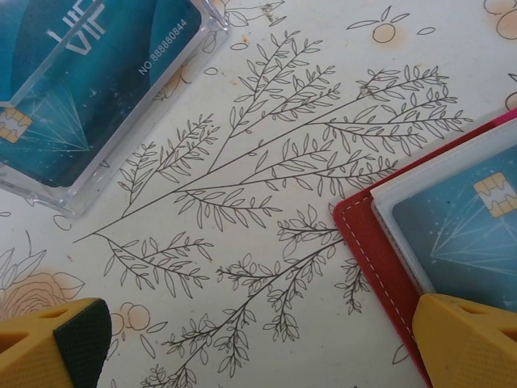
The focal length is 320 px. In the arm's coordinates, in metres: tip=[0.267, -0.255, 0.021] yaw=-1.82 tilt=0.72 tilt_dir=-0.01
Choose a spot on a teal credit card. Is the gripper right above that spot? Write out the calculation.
Teal credit card: at (464, 226)
Going straight down, the gripper lands at: (271, 307)
Offset right in the image ≈ 0.060 m
Offset up in the image ≈ 0.024 m
Image right, in the arm's axes = (cos(yaw), sin(yaw)) = (cos(-1.82), sin(-1.82)) = (-0.247, -0.969)
Image up, in the arm's axes = (-sin(yaw), cos(yaw)) = (0.969, -0.247)
Move = offset right × image right + offset up × image up = 0.060 × (-0.247, -0.969) + 0.024 × (0.969, -0.247) = (0.008, -0.064) m
Goal = tip + move = (0.267, -0.255) + (0.008, -0.064) = (0.275, -0.319) m
Length of the move = √(0.008² + (-0.064)²) = 0.064 m
Lined up (within 0.02 m)? 0.064 ≥ 0.02, so no
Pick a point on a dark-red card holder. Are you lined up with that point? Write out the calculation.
Dark-red card holder: at (380, 259)
Going straight down, the gripper lands at: (271, 307)
Offset right in the image ≈ 0.037 m
Offset up in the image ≈ 0.014 m
Image right, in the arm's axes = (cos(yaw), sin(yaw)) = (cos(-1.82), sin(-1.82)) = (-0.247, -0.969)
Image up, in the arm's axes = (-sin(yaw), cos(yaw)) = (0.969, -0.247)
Move = offset right × image right + offset up × image up = 0.037 × (-0.247, -0.969) + 0.014 × (0.969, -0.247) = (0.004, -0.039) m
Goal = tip + move = (0.267, -0.255) + (0.004, -0.039) = (0.271, -0.294) m
Length of the move = √(0.004² + (-0.039)²) = 0.039 m
Lined up (within 0.02 m)? 0.039 ≥ 0.02, so no
